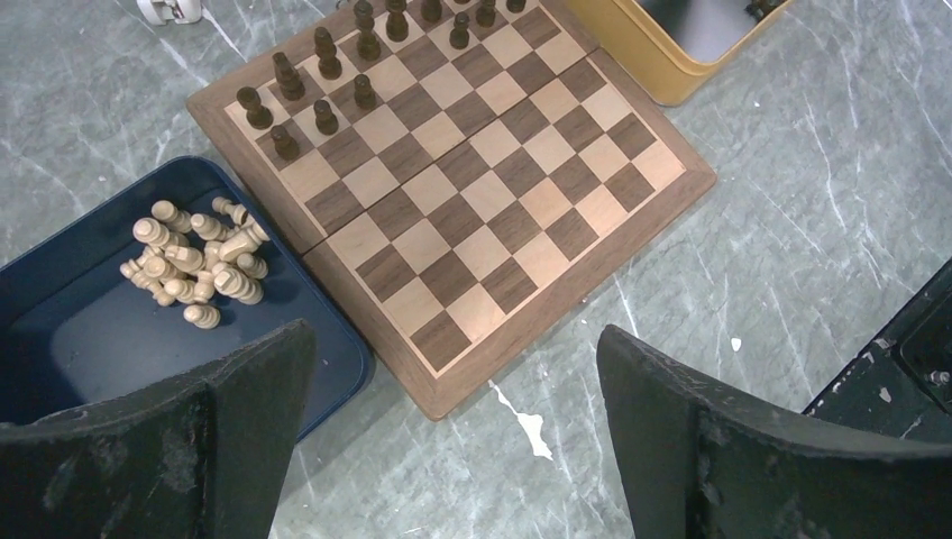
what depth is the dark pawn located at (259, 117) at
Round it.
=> 34cm
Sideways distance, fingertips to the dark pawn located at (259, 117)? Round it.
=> left 15cm
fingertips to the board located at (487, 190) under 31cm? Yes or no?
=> yes
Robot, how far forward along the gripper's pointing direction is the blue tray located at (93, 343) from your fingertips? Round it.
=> 8cm
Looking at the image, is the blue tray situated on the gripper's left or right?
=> left
